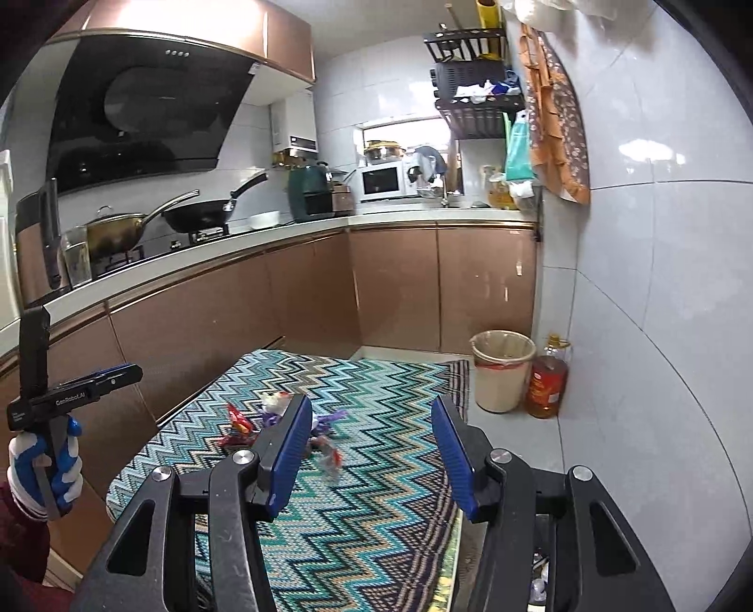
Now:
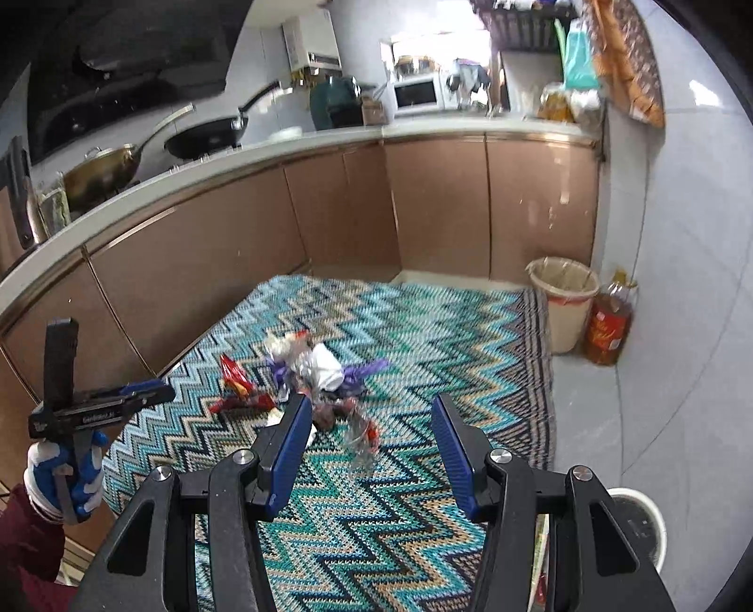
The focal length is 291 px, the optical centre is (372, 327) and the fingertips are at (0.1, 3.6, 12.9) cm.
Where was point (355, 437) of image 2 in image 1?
[326, 459]
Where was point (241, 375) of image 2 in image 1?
[243, 419]
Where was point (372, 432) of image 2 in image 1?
[338, 456]
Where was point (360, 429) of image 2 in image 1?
[329, 453]
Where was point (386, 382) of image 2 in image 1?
[346, 427]
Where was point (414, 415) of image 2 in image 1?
[366, 447]
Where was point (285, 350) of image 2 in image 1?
[275, 404]
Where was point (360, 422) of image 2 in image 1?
[329, 449]
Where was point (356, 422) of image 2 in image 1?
[327, 450]
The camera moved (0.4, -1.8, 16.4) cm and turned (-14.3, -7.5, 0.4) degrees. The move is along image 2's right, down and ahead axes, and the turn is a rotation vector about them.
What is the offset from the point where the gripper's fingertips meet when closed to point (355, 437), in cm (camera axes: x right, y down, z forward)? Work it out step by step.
Match in image 1: (326, 459)
Lens distortion: too large to triangulate
Depth by eye ~ 28.8 cm
Right of the camera ~ -1.8 cm
Down from the camera ~ 11.5 cm
Offset = (right, down, depth) - fingertips = (-1.8, 11.5, 28.8) - (0.1, 3.6, 12.9) = (-1.9, 7.9, 15.9) cm
Is that point where the fingertips would close? no
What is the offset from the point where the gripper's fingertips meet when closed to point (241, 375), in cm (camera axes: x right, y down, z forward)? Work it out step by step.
Match in image 1: (243, 419)
Lens distortion: too large to triangulate
Depth by eye ~ 33.1 cm
Right of the camera ~ -16.3 cm
Down from the camera ~ 6.0 cm
Offset = (right, down, depth) - fingertips = (-16.3, 6.0, 33.1) - (0.1, 3.6, 12.9) = (-16.4, 2.4, 20.2) cm
Is that point where the fingertips would close? no
